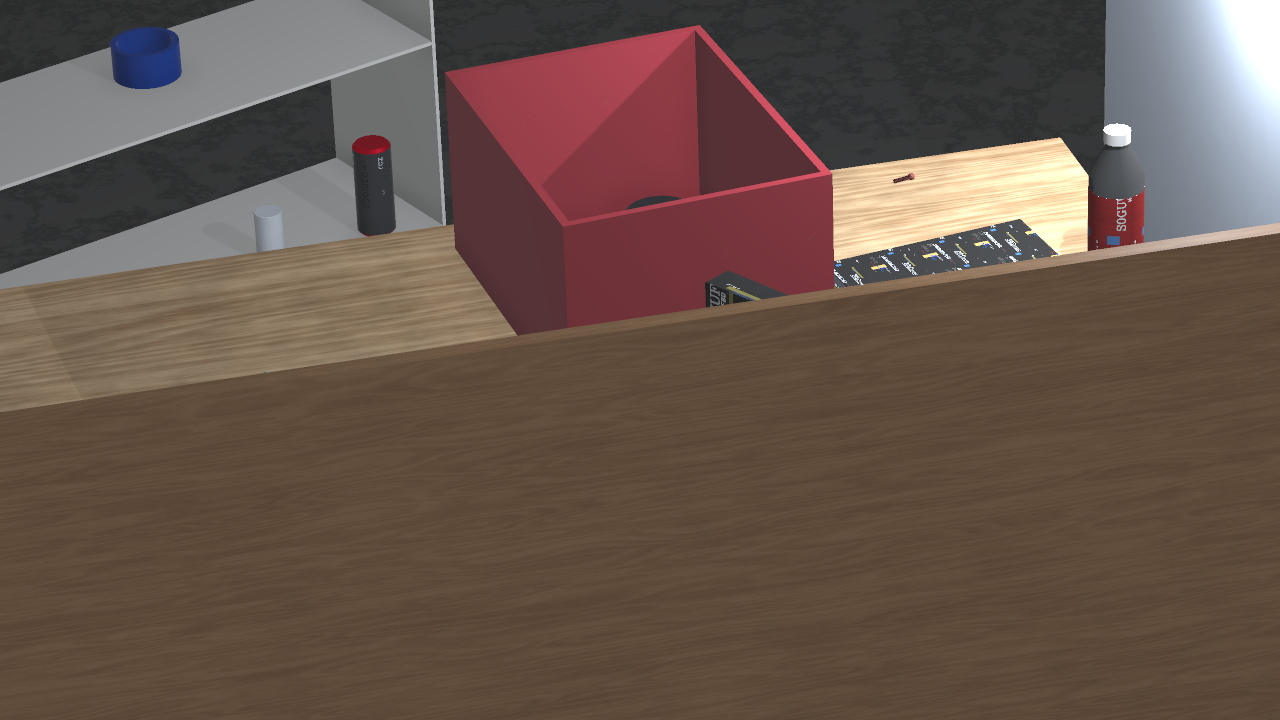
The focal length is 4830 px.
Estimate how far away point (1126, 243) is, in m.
5.293
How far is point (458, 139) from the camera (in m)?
5.328
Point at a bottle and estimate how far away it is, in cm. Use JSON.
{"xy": [1115, 193], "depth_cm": 526.2}
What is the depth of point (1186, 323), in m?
4.655
